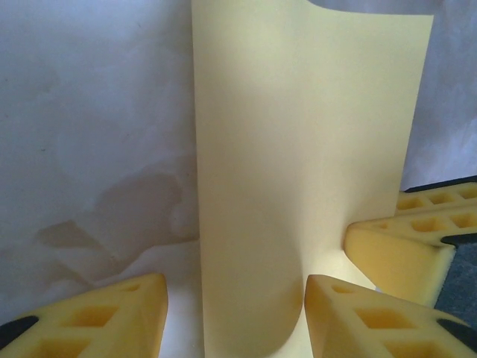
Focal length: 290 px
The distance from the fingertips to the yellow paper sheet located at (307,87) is 0.07 meters.
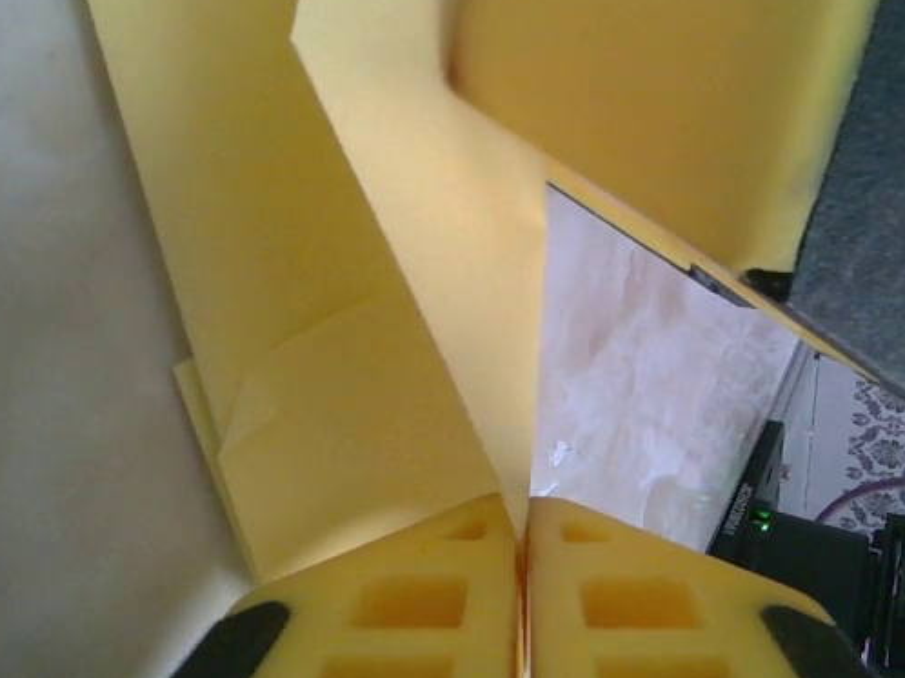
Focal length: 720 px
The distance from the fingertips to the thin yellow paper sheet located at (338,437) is 0.03 meters.
